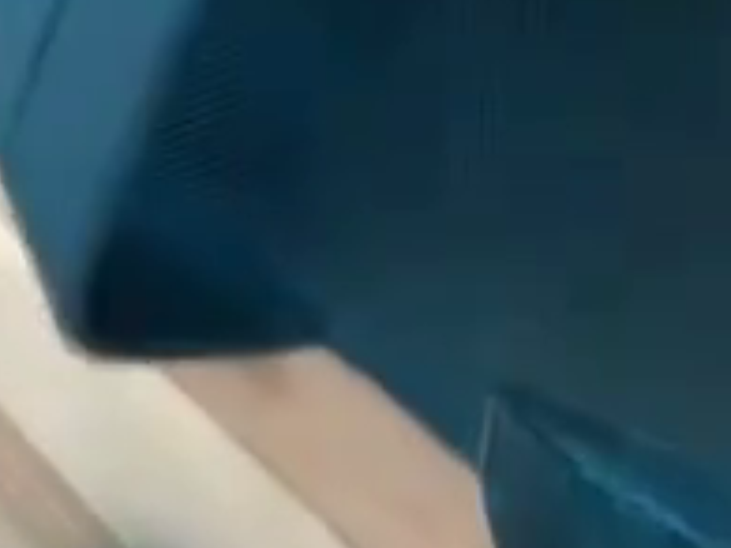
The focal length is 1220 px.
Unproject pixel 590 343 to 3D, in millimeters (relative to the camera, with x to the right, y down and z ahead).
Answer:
(29, 9, 169)

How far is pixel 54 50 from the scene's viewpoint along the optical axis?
0.449ft

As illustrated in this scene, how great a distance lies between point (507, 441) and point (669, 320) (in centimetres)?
6.4

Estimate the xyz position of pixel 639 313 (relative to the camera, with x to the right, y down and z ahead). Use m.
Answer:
(0.034, 0.005, 0.164)

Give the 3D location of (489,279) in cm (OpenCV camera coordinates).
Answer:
(1.6, 0.1, 17.5)

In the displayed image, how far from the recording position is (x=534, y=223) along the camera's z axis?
0.552ft

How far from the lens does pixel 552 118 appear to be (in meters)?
0.160

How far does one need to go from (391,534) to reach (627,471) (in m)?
0.128

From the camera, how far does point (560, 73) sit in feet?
0.514

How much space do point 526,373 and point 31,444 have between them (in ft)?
0.498

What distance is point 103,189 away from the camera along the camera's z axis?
0.134 metres

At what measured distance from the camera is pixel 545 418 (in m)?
0.099

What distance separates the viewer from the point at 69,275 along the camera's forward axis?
0.466ft

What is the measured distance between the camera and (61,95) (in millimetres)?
136

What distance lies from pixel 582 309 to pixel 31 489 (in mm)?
169

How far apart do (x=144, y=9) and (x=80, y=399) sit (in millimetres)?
161

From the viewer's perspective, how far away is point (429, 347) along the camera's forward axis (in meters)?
0.186

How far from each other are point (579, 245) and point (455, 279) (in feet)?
0.064
